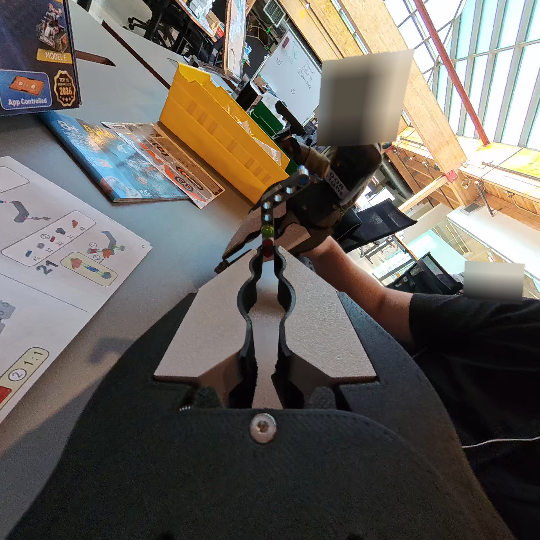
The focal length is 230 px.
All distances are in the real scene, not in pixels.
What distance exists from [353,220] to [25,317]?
1324mm

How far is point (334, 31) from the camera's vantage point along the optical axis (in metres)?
4.933

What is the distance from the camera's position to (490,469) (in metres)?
0.250

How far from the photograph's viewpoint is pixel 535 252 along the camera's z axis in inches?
164.87

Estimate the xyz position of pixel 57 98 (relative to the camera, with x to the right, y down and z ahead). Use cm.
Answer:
(-21.0, -16.9, 22.3)

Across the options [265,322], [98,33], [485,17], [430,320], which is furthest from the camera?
[485,17]

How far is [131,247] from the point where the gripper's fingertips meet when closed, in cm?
15.0

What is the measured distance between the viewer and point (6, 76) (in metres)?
0.175

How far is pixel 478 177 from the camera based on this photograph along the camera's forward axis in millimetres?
4881

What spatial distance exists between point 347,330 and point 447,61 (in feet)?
23.324

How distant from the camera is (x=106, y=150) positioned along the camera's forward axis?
0.274 m

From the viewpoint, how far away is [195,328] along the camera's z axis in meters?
0.079

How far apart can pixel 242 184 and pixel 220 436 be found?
0.508 m

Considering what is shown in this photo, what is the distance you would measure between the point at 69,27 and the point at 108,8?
4.946 metres

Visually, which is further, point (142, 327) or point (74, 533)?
point (142, 327)

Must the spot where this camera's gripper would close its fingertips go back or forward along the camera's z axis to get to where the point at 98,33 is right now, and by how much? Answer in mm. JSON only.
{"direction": "forward", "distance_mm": 326}

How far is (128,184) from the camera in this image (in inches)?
10.47

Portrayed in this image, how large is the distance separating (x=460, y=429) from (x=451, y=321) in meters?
0.158

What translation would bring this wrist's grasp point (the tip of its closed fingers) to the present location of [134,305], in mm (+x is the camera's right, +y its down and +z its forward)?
(-113, 44, 37)

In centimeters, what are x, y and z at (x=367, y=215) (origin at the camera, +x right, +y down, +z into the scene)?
(59.3, -33.1, 137.8)

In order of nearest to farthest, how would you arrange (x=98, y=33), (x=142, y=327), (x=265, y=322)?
1. (x=142, y=327)
2. (x=265, y=322)
3. (x=98, y=33)

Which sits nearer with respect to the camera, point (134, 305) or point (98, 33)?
point (134, 305)

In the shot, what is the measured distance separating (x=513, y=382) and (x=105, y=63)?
2.729 ft

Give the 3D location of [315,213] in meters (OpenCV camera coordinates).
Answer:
(0.056, -0.068, 0.274)

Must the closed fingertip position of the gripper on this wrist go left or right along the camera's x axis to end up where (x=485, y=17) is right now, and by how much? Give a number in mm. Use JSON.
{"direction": "right", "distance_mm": 4211}

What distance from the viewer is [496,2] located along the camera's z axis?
4212 mm

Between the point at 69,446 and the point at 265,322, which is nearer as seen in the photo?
the point at 69,446
